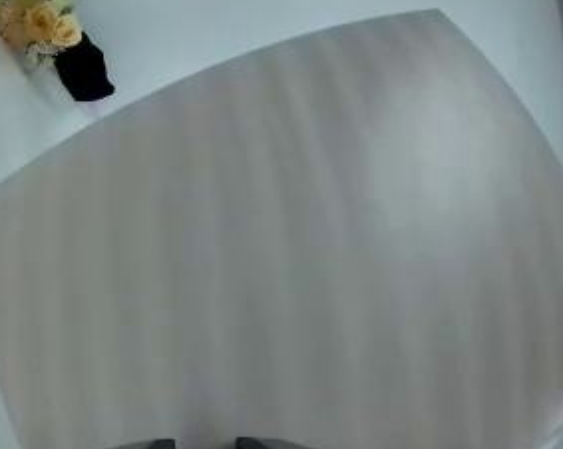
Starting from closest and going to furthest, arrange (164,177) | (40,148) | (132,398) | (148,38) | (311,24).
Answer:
(132,398) → (164,177) → (40,148) → (148,38) → (311,24)

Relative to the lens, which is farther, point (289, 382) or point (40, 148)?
point (40, 148)

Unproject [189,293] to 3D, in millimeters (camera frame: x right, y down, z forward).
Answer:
(-35, 26, 110)

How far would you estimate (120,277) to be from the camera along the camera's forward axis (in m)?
0.109

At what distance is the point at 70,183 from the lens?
12.3cm

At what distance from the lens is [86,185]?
4.83 inches

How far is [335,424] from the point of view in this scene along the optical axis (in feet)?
0.324

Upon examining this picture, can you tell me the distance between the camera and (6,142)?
20.6 centimetres

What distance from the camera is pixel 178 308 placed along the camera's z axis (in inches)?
4.23

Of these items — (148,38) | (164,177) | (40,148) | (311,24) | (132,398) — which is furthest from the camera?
(311,24)

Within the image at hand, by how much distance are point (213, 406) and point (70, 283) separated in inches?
3.18

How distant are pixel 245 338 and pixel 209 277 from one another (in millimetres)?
28

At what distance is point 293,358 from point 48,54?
43.2cm

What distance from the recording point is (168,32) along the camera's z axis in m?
0.610

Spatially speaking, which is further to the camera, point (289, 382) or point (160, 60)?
point (160, 60)

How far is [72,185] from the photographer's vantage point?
122mm

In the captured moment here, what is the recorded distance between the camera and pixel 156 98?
14.2cm

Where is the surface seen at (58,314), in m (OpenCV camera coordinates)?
(-0.094, 0.036, 0.101)

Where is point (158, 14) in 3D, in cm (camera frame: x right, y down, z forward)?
(-24.6, -48.1, 59.0)

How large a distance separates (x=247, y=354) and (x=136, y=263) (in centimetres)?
5.9

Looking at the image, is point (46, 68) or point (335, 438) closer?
point (335, 438)

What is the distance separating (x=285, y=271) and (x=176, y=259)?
44mm

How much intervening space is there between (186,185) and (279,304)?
2.51 inches
